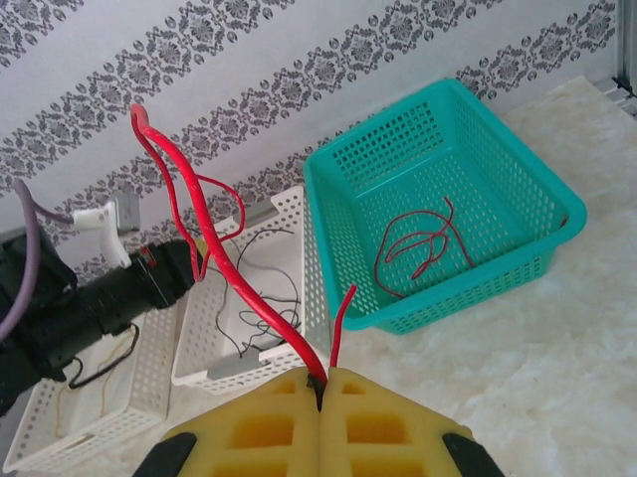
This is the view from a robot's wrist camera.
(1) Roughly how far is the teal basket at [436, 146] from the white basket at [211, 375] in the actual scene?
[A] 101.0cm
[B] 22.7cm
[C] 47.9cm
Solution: C
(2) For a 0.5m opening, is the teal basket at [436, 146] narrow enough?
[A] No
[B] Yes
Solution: B
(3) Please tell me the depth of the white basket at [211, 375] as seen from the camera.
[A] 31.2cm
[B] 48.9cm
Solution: B
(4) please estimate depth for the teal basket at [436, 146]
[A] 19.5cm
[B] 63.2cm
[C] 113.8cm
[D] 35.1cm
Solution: B
